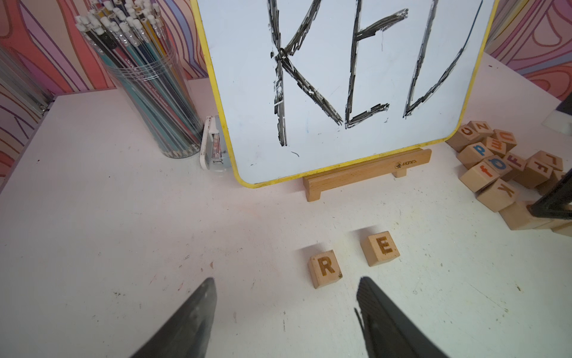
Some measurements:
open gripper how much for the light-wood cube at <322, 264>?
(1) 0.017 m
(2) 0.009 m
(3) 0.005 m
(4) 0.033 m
4
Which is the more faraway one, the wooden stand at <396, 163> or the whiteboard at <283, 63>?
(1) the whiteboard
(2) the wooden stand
2
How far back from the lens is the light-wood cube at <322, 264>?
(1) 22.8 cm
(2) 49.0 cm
1
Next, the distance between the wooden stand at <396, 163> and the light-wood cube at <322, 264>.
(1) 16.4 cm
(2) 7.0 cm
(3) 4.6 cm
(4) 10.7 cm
1
